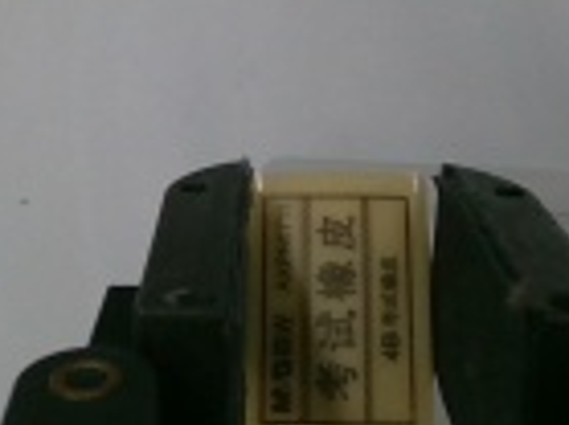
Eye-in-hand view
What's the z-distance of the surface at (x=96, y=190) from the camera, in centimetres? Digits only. 16.2
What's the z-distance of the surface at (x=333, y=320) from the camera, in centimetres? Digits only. 9.3
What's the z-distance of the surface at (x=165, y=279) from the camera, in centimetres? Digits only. 7.8
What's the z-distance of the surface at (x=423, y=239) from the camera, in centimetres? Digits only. 9.4
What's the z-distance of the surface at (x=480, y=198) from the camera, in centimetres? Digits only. 9.0
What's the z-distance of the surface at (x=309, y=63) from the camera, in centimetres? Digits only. 17.1
